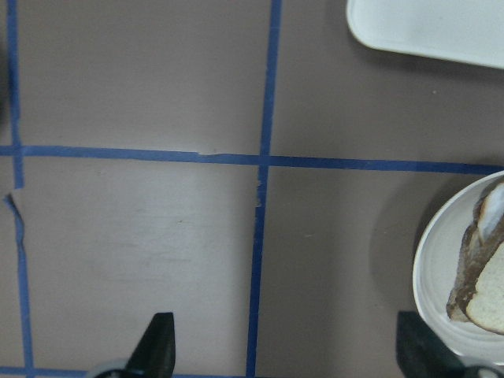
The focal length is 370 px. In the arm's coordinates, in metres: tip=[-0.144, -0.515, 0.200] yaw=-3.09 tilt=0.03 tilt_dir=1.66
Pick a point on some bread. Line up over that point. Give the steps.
Bread: pixel (483, 235)
Where the gripper would land: (267, 217)
Offset right in the picture ≈ 0.204 m
Offset up in the picture ≈ -0.018 m
Picture right, in the arm's axes = (cos(yaw), sin(yaw)) = (cos(-3.09), sin(-3.09)) = (-0.999, -0.052)
Picture up, in the arm's axes = (-sin(yaw), cos(yaw)) = (0.052, -0.999)
Move = offset right * picture right + offset up * picture up = 0.204 * (-0.999, -0.052) + (-0.018) * (0.052, -0.999) = (-0.205, 0.007) m
New position = tip + move = (-0.144, -0.515) + (-0.205, 0.007) = (-0.349, -0.508) m
Distance to move = sqrt((-0.205)^2 + 0.007^2) = 0.205 m
Already lined up (within 0.02 m)? 0.205 >= 0.02, so no
